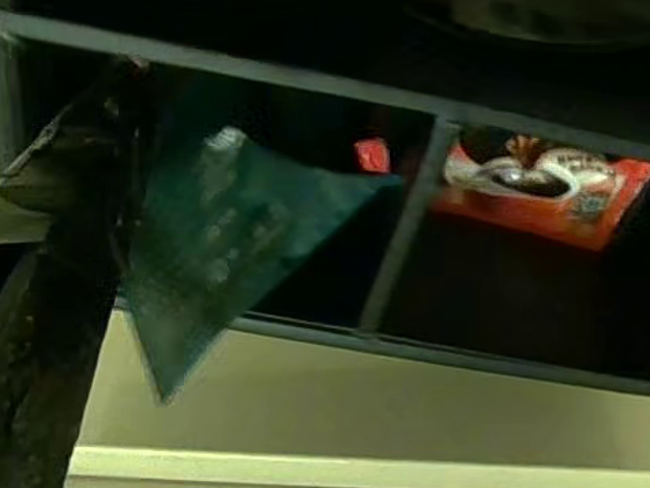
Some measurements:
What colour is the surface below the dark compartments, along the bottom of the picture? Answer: Pale cream or yellowish
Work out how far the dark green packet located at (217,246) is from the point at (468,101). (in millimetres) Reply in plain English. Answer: The Euclidean distance from the dark green packet located at (217,246) to the point at (468,101) measures 62 millimeters.
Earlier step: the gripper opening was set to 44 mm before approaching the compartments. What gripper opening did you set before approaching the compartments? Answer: 44 mm
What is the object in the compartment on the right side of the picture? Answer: A printed packet
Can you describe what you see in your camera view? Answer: A dark divided tray or rack holds a red printed packet on the right and a small red item near a dark green, pointed sheet-like object on the left, with a pale surface below and a dark object at the left edge.
